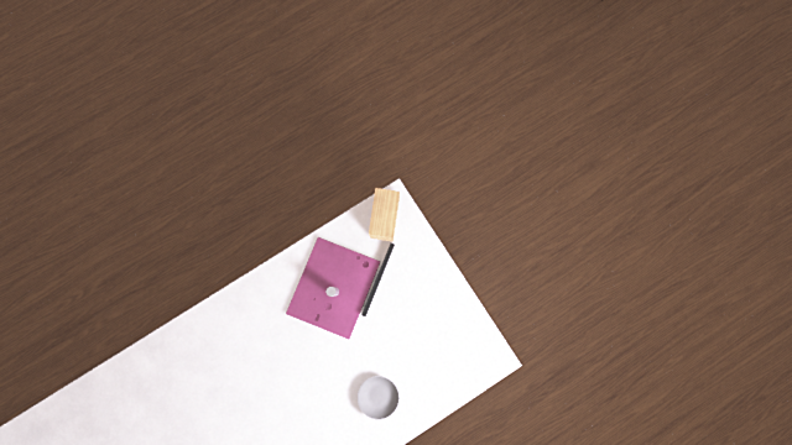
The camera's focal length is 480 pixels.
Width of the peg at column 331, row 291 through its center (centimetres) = 2.1 centimetres
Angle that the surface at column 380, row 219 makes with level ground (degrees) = 0 degrees
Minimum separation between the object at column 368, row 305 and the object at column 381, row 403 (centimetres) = 12.9 centimetres
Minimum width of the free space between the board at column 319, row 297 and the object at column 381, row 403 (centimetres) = 9.4 centimetres
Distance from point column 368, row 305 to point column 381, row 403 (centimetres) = 21.8 centimetres
